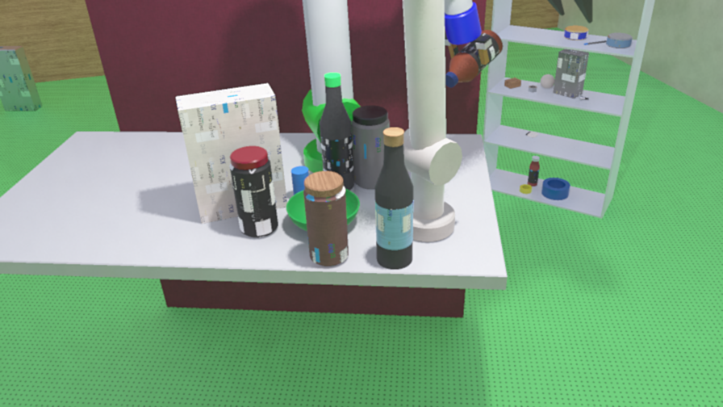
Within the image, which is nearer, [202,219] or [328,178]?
[328,178]

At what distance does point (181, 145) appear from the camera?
1400mm

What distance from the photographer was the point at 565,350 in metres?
1.837

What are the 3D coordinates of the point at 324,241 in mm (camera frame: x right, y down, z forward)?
(-58, 61, 957)

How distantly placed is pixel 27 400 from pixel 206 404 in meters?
0.528

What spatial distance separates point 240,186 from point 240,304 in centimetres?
111.0

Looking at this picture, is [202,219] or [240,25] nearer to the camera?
[202,219]

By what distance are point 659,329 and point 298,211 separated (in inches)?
54.06

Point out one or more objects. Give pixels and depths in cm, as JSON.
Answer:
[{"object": "jar", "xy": [368, 144], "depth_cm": 114.0}, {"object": "bottle", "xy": [336, 132], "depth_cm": 112.3}]

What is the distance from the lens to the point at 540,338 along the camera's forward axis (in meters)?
1.884

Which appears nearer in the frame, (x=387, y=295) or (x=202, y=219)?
(x=202, y=219)

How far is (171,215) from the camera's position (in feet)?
3.749

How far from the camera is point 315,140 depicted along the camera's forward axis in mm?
1317

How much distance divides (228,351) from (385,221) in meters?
1.139

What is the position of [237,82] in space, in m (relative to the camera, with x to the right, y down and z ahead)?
(-0.332, -0.323, 1.615)

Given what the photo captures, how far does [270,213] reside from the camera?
105.1cm

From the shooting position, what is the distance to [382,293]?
1.953m

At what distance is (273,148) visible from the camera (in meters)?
1.083
